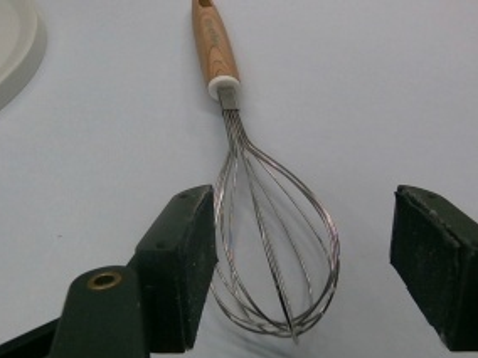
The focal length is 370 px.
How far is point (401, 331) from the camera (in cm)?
15.9
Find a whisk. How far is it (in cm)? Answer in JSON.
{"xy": [298, 236], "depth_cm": 18.3}
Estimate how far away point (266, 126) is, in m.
0.224
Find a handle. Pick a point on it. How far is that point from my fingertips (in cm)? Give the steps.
Where the fingertips would meet: at (312, 222), depth ≈ 11.2 cm
Handle: at (217, 66), depth ≈ 22.0 cm
Ahead = object depth - fingertip depth = 22.0 - 11.2 = 10.8 cm
Right of the fingertips ≈ -4.8 cm
Down from the fingertips ≈ -8.8 cm
Straight-line distance = √(ahead² + right² + down²) = √(10.8² + (-4.8)² + (-8.8)²) = 14.7 cm
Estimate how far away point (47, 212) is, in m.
0.186
